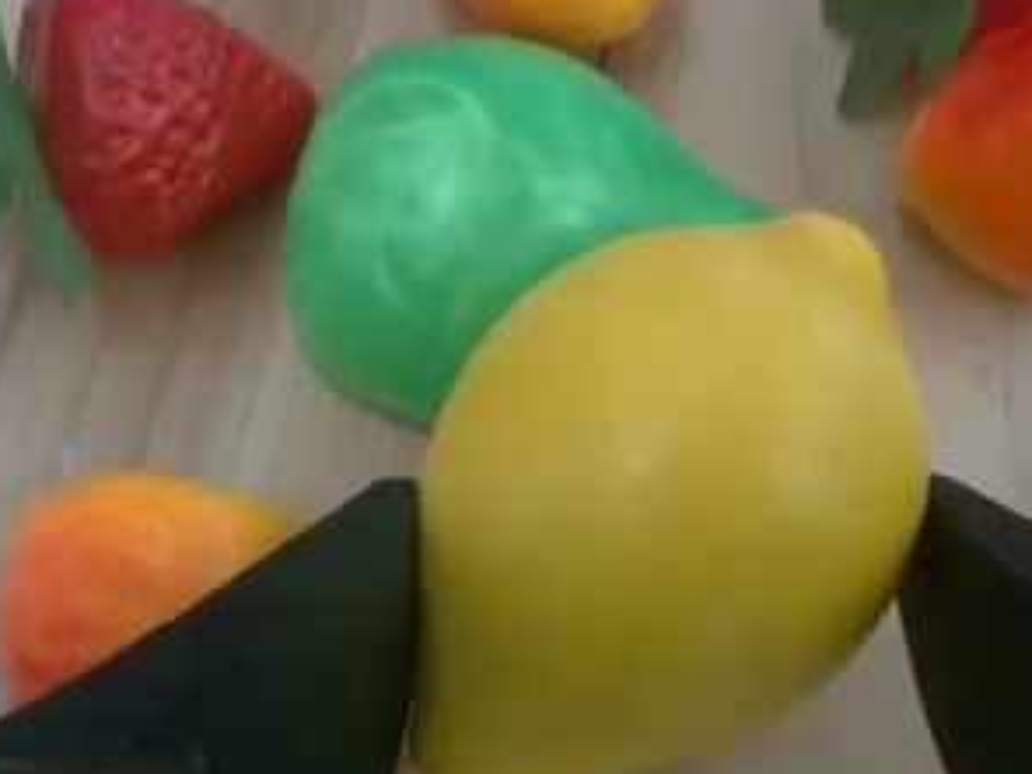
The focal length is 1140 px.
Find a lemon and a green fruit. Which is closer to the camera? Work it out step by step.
Lemon: pixel (666, 516), depth ≈ 8.5 cm
Green fruit: pixel (463, 218), depth ≈ 11.7 cm
Comparison: 8.5 < 11.7
Answer: lemon
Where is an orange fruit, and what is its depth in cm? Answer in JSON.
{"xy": [113, 565], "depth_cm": 9.5}
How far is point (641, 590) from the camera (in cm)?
8.6
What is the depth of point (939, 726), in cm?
9.5
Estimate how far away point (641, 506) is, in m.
0.085
